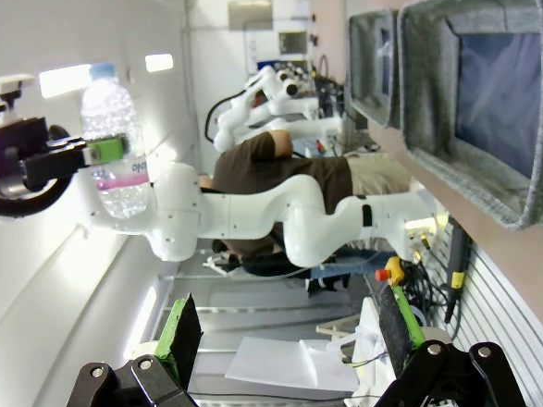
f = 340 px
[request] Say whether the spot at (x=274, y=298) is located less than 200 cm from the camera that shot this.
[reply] nope
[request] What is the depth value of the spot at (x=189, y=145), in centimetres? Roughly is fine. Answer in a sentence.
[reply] As far as I can tell, the spot at (x=189, y=145) is 540 cm from the camera.
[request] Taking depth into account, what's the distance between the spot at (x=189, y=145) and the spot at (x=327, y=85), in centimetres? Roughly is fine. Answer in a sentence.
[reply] The estimated distance from the spot at (x=327, y=85) to the spot at (x=189, y=145) is 377 cm.
